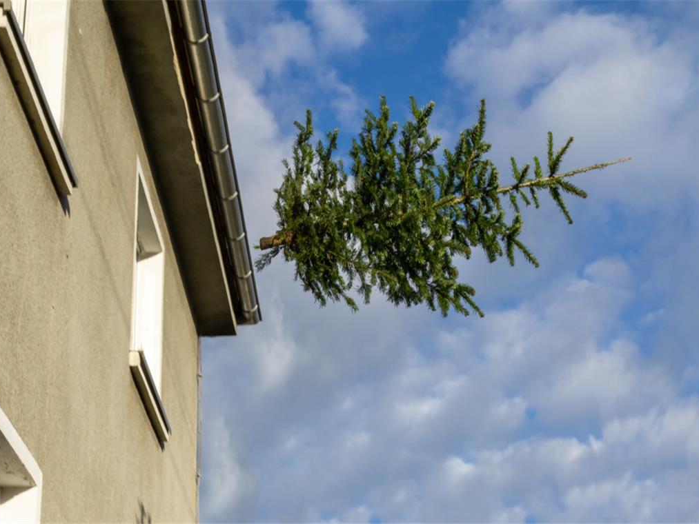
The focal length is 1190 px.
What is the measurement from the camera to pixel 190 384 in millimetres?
10446

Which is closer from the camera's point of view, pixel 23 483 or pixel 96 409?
pixel 23 483

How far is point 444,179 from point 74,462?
4.19m

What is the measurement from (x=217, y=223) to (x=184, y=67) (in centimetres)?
202

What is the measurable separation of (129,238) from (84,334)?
1.57 m

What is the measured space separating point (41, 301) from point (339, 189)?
475cm

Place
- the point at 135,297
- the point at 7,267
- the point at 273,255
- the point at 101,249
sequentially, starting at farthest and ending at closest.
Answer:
the point at 273,255 → the point at 135,297 → the point at 101,249 → the point at 7,267

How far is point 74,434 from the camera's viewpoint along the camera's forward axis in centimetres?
555

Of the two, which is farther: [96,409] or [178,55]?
[178,55]

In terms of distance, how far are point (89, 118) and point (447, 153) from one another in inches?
128

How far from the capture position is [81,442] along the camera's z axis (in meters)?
5.68

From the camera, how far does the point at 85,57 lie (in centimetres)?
643

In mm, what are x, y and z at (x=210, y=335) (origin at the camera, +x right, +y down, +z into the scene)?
(-1333, 706, 11454)

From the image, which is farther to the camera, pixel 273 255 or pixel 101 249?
pixel 273 255

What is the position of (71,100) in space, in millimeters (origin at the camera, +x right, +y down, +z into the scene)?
(-1388, -808, 5950)

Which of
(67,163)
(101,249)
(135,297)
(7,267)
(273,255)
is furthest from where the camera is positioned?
(273,255)

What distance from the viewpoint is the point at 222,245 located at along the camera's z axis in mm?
10227

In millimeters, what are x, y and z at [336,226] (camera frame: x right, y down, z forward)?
(-105, -285, 9555)

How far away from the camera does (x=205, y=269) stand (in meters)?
10.3

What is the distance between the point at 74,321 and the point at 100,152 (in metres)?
1.30

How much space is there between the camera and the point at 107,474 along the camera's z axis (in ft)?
20.8

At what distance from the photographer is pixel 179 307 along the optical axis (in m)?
9.88

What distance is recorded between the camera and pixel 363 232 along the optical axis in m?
9.36
